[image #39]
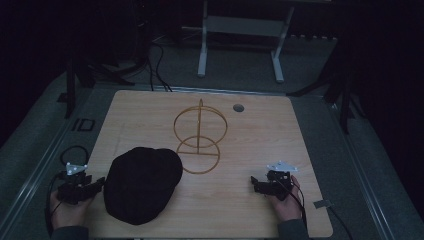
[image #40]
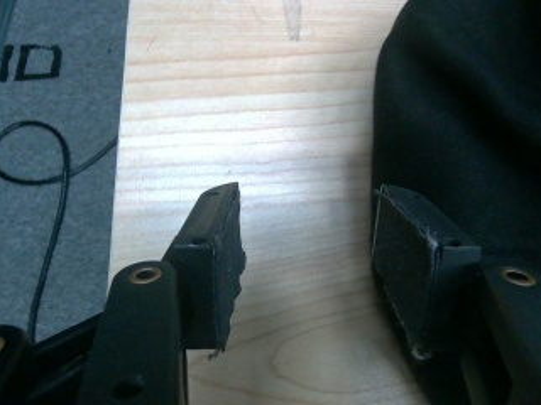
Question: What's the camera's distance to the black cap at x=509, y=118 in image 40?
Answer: Approx. 14.5 centimeters.

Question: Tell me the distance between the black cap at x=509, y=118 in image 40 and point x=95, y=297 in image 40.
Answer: Approx. 76.7 centimeters.

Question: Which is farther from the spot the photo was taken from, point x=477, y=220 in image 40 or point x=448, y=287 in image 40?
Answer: Point x=477, y=220 in image 40.

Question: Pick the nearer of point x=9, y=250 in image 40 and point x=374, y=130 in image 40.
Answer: Point x=374, y=130 in image 40.

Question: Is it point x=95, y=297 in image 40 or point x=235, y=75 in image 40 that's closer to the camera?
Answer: Point x=235, y=75 in image 40.

